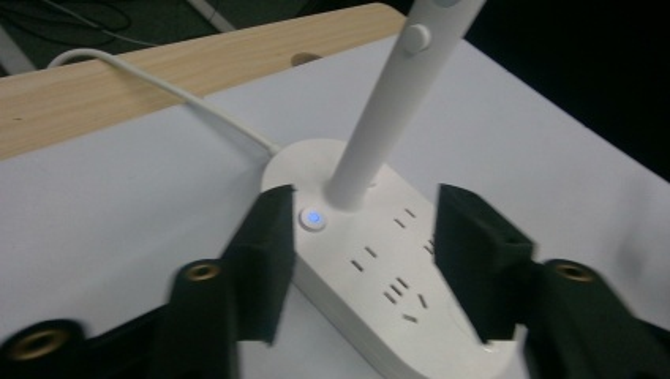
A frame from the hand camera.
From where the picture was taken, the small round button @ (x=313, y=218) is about 20 cm away.
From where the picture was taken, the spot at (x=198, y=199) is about 22 cm away.
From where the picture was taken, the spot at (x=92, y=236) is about 19 cm away.
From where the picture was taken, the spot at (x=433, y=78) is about 14 cm away.
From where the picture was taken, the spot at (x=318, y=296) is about 19 cm away.
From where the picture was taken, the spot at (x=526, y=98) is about 44 cm away.
